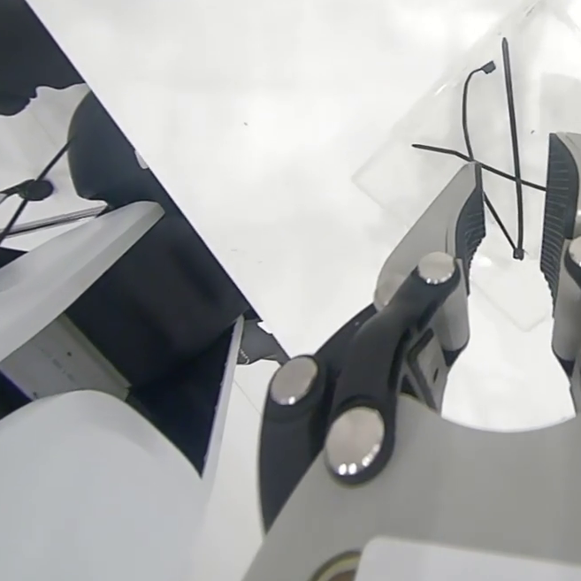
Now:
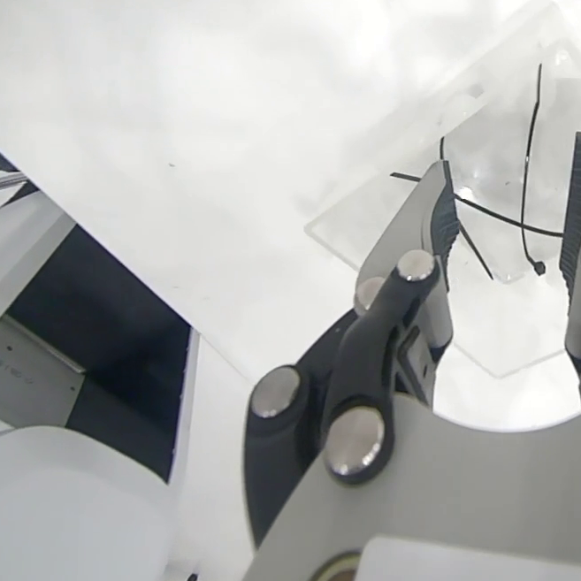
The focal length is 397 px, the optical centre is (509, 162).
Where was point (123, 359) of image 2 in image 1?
[166, 376]
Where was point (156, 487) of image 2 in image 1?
[191, 478]
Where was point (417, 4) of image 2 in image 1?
out of view
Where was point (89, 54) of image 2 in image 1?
[195, 30]
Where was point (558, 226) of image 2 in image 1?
hidden
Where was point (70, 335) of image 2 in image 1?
[122, 349]
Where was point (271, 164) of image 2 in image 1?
[326, 124]
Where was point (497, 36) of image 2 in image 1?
out of view
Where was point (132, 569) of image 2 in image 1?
[159, 556]
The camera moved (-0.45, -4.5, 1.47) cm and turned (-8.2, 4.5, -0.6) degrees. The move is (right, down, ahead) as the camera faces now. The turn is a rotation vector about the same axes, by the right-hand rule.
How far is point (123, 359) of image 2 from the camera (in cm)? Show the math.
In image 1: (166, 376)
Lens distortion: small
Without the rotation = (166, 376) rotated by (8.2, -4.5, 0.6) degrees = (131, 316)
Shift in y = 316 - 359 = -43 px
Pixels from centre = 316 - 162 = 154 px
Depth = (focal length * move down - pixels from centre * move ahead) / shift = (397 * (-4.5) - 154 * 1.47) / (-43) = (-1786.5 - 226.38) / (-43) = -2012.88 / (-43) = 46.8 cm
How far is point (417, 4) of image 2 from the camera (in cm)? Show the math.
In image 1: out of view, so can't triangulate
Estimated depth ~ 12.4 cm
